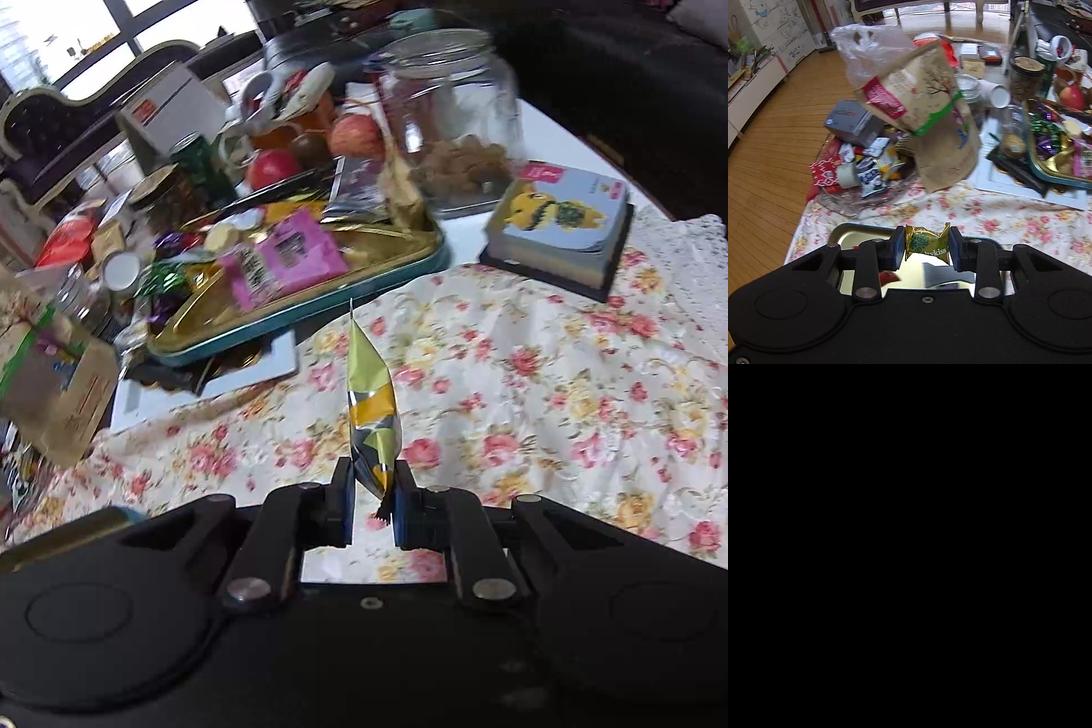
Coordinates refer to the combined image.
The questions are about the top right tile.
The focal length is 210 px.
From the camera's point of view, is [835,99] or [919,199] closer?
[919,199]

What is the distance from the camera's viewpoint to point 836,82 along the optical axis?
4.124 feet

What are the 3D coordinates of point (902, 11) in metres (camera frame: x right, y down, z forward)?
(-0.150, -2.068, 1.924)

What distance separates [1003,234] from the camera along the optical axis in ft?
1.036

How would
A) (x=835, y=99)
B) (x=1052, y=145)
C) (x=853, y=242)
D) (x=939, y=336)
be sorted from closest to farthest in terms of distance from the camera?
(x=939, y=336)
(x=1052, y=145)
(x=853, y=242)
(x=835, y=99)

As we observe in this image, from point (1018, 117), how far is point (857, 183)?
0.346 metres

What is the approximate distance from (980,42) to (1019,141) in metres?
0.501

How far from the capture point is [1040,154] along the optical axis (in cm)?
29.9

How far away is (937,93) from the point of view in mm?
306

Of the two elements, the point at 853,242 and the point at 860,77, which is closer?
the point at 860,77

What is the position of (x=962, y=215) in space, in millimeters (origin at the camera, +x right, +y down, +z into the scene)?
(89, 57, 345)

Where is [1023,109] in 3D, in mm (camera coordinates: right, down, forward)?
(226, -148, 358)

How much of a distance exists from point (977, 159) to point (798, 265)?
36.1cm

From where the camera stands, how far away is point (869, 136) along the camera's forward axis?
0.394 m

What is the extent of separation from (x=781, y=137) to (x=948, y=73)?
1.148 meters

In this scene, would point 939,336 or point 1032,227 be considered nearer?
point 939,336

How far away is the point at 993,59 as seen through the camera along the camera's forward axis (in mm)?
493

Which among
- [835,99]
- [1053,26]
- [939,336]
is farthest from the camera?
[835,99]

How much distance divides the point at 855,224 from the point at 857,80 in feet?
0.800

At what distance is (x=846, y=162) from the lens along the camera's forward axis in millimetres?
408

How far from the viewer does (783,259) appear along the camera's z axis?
0.694m

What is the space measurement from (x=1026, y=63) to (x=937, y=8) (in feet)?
7.660

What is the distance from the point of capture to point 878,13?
1893 mm
